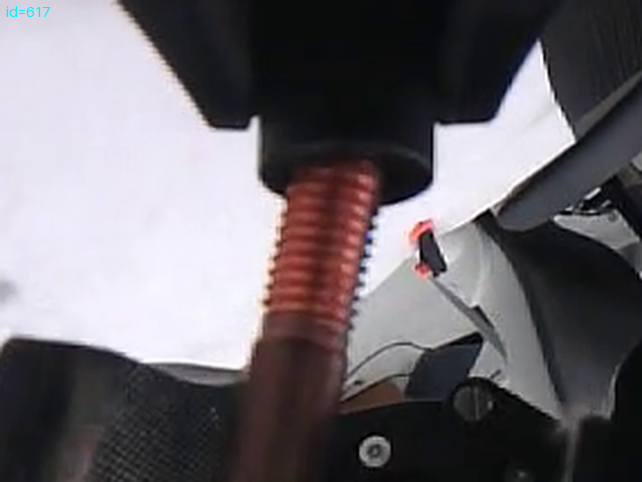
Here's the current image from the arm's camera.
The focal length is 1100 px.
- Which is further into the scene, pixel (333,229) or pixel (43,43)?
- Pixel (43,43).
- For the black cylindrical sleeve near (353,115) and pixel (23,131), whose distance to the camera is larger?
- Pixel (23,131).
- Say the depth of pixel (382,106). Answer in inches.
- 4.0 inches.
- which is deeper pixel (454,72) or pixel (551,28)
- Pixel (551,28).
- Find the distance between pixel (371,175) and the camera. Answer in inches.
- 4.2 inches.
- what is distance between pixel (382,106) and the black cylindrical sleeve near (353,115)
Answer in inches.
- 0.1 inches.
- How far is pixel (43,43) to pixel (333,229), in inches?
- 15.0 inches.
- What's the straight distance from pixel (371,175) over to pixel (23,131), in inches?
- 16.0 inches.
